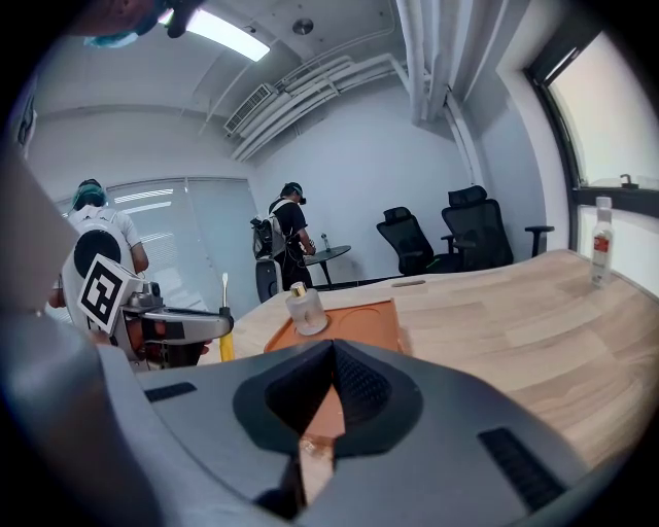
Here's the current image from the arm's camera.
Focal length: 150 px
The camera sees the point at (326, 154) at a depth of 1.9 meters.
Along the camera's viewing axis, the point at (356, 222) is 2.1 meters out.
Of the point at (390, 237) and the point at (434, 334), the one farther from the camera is the point at (390, 237).
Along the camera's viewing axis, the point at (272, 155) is 2.3 meters out.
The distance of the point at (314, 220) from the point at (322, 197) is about 0.4 meters.
